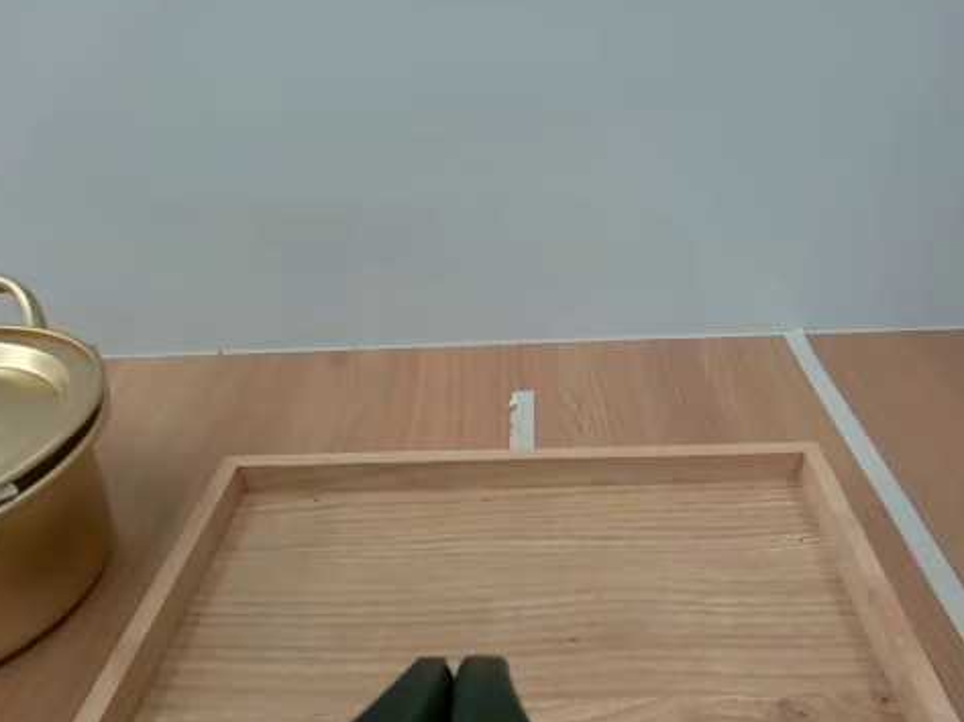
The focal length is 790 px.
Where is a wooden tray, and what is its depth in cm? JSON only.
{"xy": [689, 606], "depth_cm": 28.4}
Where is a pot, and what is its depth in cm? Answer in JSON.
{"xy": [1, 521], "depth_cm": 25.0}
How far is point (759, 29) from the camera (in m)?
0.374
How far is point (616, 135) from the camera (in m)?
0.404
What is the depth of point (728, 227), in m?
0.435
